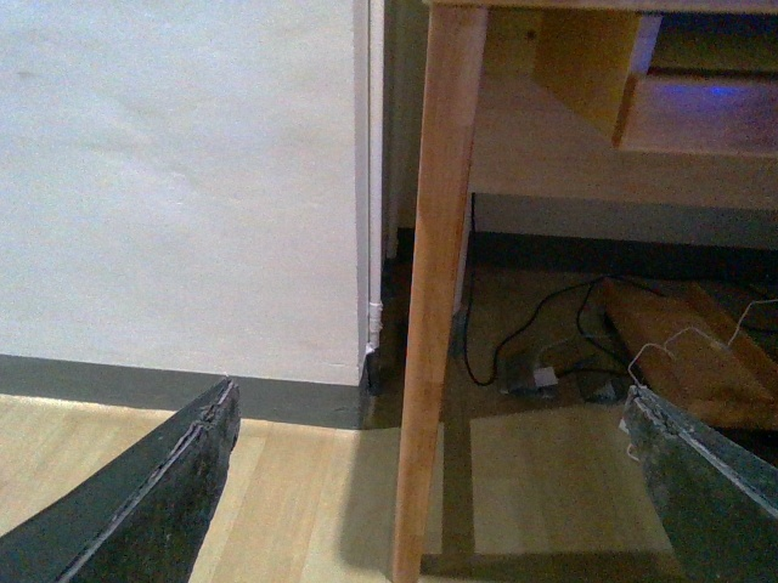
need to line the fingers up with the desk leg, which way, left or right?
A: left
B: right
B
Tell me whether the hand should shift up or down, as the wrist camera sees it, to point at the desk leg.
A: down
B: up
B
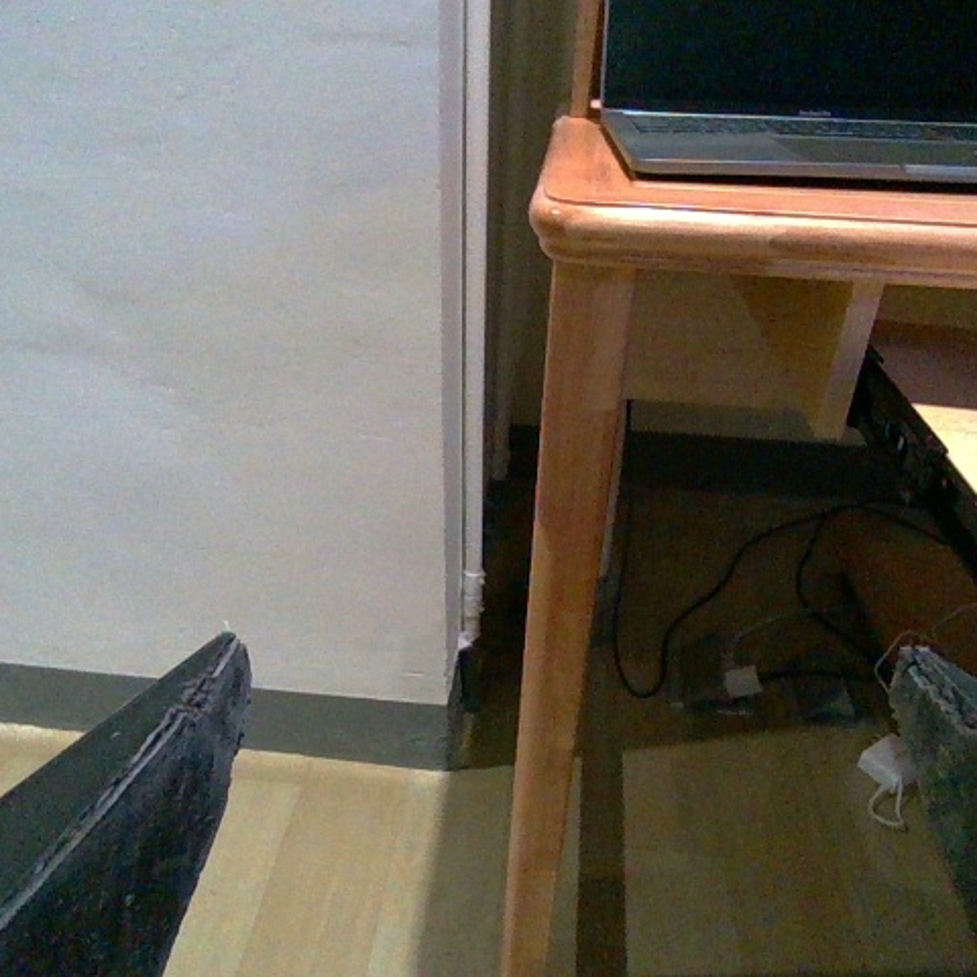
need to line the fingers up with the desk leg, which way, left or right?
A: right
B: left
A
